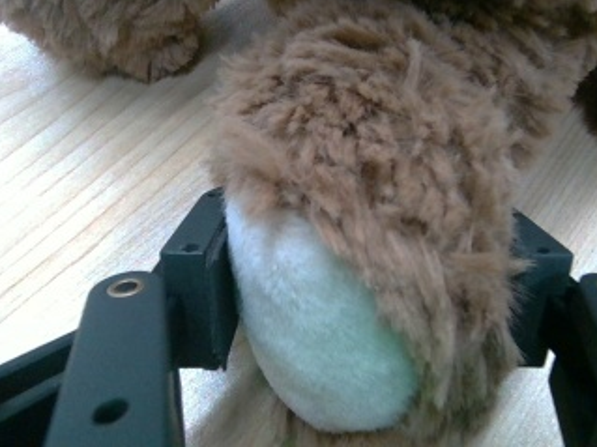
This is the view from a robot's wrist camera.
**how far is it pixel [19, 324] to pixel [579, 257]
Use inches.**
5.9 inches

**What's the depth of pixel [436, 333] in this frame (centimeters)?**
6.2 centimeters

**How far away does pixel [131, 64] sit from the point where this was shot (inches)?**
5.4 inches

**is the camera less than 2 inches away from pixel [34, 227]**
no

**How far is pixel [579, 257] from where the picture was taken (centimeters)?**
10.8 centimeters

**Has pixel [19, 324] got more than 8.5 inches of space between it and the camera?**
no

